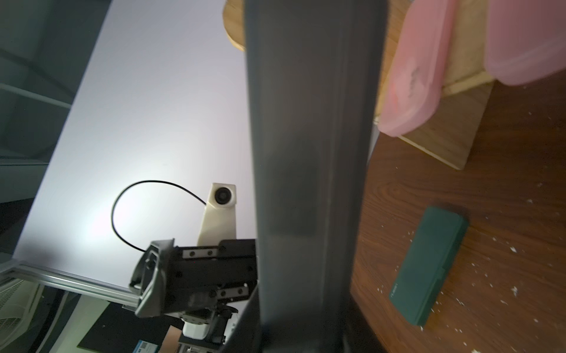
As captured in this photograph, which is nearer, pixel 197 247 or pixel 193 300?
pixel 193 300

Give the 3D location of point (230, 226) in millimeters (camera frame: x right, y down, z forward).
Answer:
(-86, 64, 273)

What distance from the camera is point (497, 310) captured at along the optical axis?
264 millimetres

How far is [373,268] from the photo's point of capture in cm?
51.5

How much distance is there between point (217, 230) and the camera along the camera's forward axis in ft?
0.875

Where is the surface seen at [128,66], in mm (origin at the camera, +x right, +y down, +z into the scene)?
(-508, -321, 606)

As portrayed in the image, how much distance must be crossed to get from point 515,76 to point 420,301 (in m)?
0.342

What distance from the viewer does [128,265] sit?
2.137 ft

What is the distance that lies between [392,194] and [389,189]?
19 mm

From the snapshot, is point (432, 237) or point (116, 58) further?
point (116, 58)

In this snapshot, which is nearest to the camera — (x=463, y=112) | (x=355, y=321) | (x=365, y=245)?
(x=355, y=321)

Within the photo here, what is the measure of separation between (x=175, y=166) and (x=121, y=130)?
183 mm

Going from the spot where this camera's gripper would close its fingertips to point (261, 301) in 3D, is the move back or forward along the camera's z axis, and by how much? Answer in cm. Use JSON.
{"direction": "back", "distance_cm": 3.7}

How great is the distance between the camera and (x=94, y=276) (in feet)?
2.087

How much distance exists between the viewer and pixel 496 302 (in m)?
0.267

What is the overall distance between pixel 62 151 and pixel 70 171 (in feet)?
0.194

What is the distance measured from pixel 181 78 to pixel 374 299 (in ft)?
2.666

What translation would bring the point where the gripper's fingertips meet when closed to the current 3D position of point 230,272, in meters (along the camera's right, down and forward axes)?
(-0.078, 0.059, 0.149)

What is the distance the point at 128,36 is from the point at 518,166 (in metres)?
0.974

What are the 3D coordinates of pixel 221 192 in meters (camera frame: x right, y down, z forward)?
(-0.098, 0.019, 0.274)

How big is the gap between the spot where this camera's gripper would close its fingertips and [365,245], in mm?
542

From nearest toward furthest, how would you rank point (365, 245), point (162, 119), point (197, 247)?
point (197, 247), point (365, 245), point (162, 119)

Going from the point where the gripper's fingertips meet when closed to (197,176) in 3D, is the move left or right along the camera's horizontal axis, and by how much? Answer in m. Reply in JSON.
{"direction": "left", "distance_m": 0.323}

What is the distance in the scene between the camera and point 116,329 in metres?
0.695

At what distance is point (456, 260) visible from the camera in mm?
336

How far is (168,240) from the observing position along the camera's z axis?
22.3 cm

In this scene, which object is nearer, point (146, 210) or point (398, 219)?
point (398, 219)
